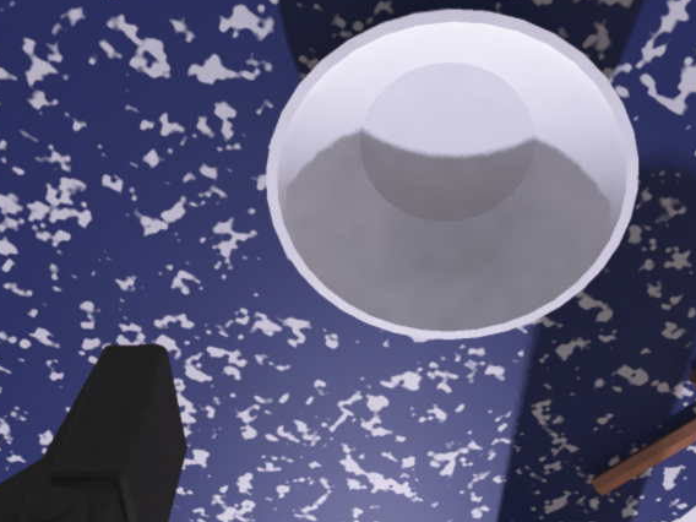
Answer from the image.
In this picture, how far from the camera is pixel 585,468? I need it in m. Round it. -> The estimated depth of pixel 585,468 from the camera is 0.33 m.
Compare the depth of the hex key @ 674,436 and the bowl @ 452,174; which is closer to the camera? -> The nearer to the camera, of the hex key @ 674,436 and the bowl @ 452,174, is the bowl.
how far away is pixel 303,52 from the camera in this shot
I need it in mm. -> In this image, the depth of pixel 303,52 is roughly 249 mm.
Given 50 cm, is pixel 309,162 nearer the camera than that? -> yes
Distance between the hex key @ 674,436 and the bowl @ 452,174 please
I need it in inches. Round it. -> The straight-line distance between the hex key @ 674,436 and the bowl @ 452,174 is 5 in.
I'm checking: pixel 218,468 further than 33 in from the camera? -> no
